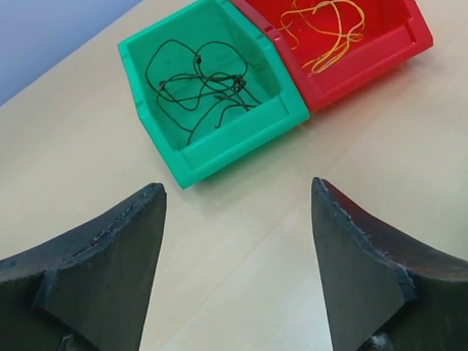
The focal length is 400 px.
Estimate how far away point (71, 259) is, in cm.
7.8
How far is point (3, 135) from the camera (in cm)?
54.7
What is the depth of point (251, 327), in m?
0.26
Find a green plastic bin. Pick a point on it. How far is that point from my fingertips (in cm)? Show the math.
Where the fingertips would meet: pixel (237, 191), depth ≈ 14.9 cm
Green plastic bin: pixel (230, 130), depth ≈ 32.2 cm
Forward = object depth − fingertip depth = 32.2 − 14.9 = 17.3 cm
Right of the fingertips ≈ -1.1 cm
Down from the fingertips ≈ -2.6 cm
Straight-line distance = √(forward² + right² + down²) = √(17.3² + (-1.1)² + (-2.6)²) = 17.5 cm
